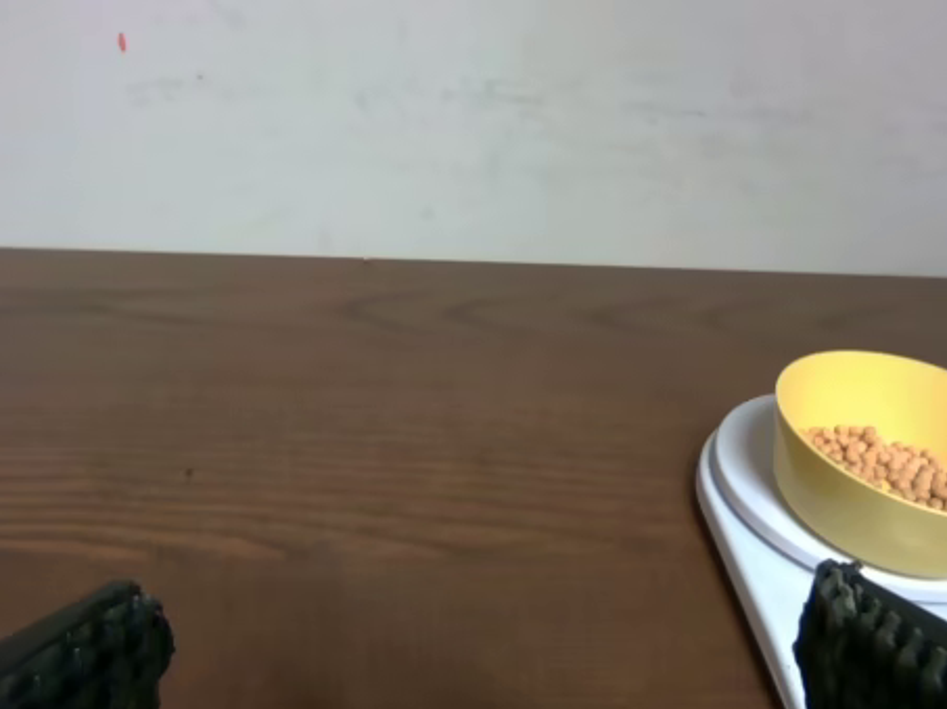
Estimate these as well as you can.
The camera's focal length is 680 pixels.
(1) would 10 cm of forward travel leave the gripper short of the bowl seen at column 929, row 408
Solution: Yes.
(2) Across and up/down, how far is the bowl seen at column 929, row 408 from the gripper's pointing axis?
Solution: Right: 22.0 cm / down: 8.9 cm.
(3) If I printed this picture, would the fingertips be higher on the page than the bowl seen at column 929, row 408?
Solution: No.
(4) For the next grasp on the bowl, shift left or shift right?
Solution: Right.
